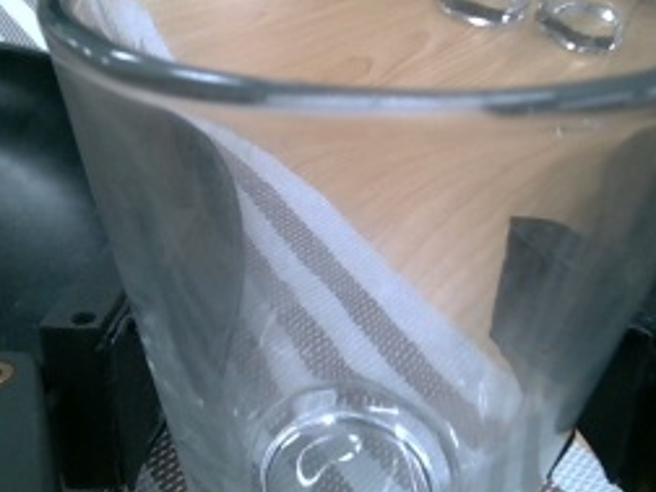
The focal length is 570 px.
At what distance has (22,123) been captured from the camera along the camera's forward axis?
194mm

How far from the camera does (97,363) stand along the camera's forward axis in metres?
0.07

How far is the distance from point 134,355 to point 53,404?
1.1 centimetres

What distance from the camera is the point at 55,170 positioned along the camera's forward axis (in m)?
0.19

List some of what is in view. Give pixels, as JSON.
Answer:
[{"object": "glass", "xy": [373, 246]}]

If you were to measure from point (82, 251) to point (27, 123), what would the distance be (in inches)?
2.48

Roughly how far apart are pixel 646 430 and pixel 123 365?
0.07 m

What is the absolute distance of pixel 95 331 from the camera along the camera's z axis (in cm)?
6.7

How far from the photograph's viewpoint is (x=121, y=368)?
0.07m

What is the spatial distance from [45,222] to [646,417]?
6.48 inches

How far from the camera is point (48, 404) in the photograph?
0.207 ft

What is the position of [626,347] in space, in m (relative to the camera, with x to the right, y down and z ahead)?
(0.038, 0.013, 0.075)

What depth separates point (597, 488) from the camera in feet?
0.49

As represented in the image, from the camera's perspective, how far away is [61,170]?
0.19 m

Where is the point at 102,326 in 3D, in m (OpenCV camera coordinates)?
(-0.028, 0.010, 0.068)
